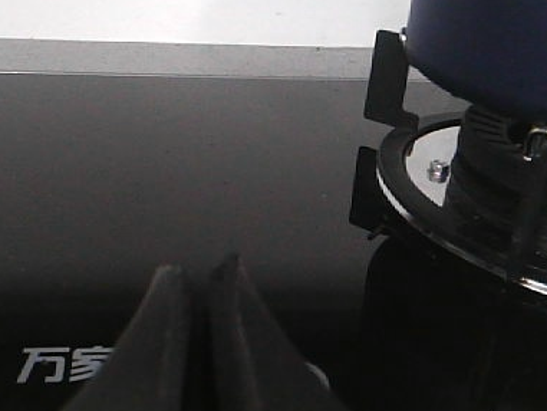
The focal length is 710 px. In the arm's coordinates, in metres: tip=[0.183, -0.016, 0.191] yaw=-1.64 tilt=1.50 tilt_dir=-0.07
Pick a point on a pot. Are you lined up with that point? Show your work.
Pot: pixel (537, 2)
Going straight down, the gripper lands: below the picture
Error right in the picture ≈ 0.116 m
Error up in the picture ≈ 0.146 m
Picture right, in the arm's axes = (cos(yaw), sin(yaw)) = (cos(-1.64), sin(-1.64)) = (-0.069, -0.998)
Picture up, in the arm's axes = (-sin(yaw), cos(yaw)) = (0.998, -0.069)
Move = error right × picture right + error up × picture up = 0.116 × (-0.069, -0.998) + 0.146 × (0.998, -0.069) = (0.138, -0.126) m
New position = tip + move = (0.183, -0.016) + (0.138, -0.126) = (0.321, -0.142) m
Distance to move = √(0.138² + (-0.126)²) = 0.187 m
Lined up (within 0.02 m)? 0.187 ≥ 0.02, so no
